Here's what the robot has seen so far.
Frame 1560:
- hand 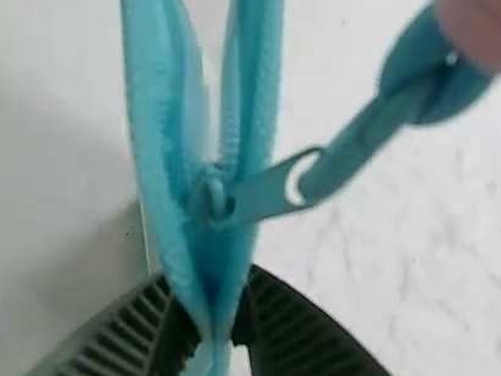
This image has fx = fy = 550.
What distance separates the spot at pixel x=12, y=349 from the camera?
261 mm
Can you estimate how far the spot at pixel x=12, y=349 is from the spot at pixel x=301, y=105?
192 mm
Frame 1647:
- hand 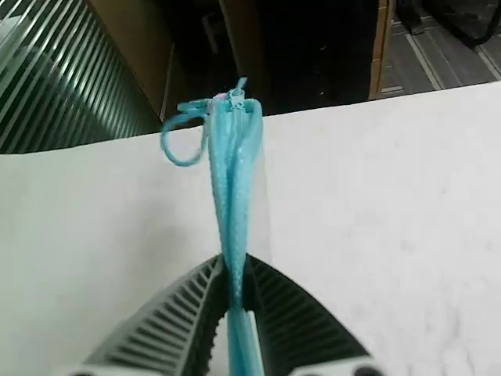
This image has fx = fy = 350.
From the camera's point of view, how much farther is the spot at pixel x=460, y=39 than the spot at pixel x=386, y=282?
1250 mm
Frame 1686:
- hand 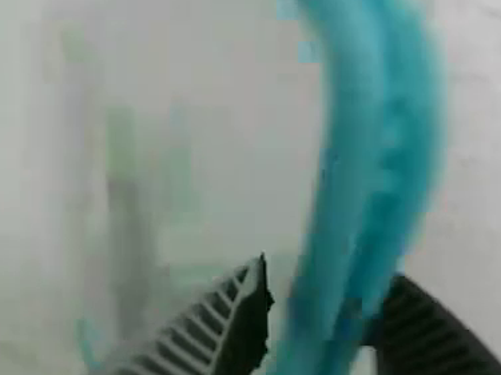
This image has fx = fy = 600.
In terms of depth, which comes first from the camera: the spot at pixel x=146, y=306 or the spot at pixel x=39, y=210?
the spot at pixel x=146, y=306
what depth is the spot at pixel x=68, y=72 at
276 mm
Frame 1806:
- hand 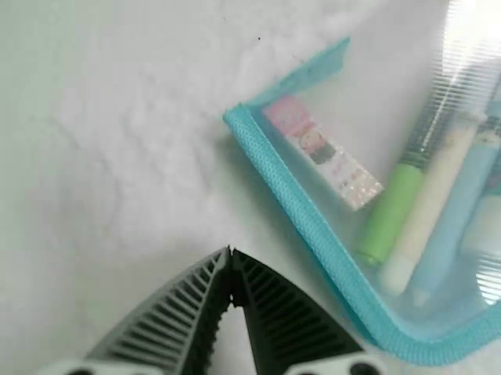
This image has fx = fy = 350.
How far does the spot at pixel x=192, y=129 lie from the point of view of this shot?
198 mm
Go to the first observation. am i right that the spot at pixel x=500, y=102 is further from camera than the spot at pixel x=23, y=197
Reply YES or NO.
YES
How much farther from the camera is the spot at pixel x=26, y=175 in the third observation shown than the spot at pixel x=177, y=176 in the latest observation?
88 mm
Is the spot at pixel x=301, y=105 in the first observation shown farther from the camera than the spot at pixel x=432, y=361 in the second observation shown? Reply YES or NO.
YES
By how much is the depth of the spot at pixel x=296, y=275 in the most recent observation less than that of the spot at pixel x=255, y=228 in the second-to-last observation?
38 mm
